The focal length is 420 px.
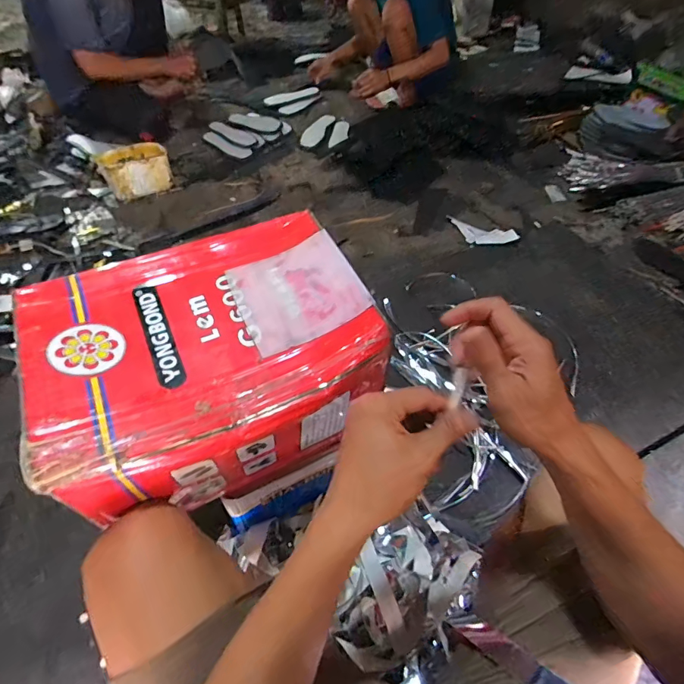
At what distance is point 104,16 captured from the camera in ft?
4.734

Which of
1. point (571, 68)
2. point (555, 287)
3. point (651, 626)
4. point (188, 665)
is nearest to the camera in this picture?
point (651, 626)

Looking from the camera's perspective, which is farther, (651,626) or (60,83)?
(60,83)

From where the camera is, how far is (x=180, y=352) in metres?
0.441

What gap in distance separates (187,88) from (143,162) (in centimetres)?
59.8

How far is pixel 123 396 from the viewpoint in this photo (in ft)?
1.308

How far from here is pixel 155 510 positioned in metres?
0.428

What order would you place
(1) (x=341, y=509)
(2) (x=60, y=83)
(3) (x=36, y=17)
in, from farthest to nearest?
1. (2) (x=60, y=83)
2. (3) (x=36, y=17)
3. (1) (x=341, y=509)

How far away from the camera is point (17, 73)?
1.828m

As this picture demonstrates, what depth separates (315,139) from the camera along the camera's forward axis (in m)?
1.596

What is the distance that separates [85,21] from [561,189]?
5.659 feet

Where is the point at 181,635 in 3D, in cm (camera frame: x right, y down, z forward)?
(-14.2, 26.0, 38.6)

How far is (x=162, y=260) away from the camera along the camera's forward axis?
0.504m

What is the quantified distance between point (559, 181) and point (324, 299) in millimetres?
1291

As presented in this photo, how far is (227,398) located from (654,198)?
55.59 inches

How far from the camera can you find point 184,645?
1.261 ft

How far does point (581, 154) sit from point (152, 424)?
1.665m

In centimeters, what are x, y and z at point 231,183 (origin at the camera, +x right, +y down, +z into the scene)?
(-38.9, -56.2, 145.9)

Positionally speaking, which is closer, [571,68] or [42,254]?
[42,254]

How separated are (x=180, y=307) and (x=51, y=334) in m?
0.123

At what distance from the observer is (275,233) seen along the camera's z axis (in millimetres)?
534

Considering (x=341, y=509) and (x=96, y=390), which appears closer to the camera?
(x=341, y=509)

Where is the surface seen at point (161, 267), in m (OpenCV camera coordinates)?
(-0.216, -0.090, 0.500)
